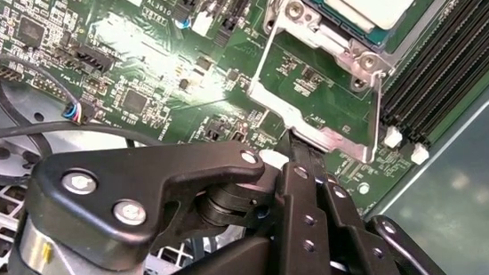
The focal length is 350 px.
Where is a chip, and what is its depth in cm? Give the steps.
Position in the image: (31, 31)
Edge pixels: (18, 29), (43, 36)
Size in pixels = √((43 − 18)² + (36 − 29)²) = 26 px
Real size ≈ 1.2 cm
Depth = focal length × real size / size in pixels = 350 × 1.2 / 26 = 16.2 cm
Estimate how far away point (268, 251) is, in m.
0.086
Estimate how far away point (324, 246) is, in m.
0.087
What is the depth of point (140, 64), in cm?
18.6
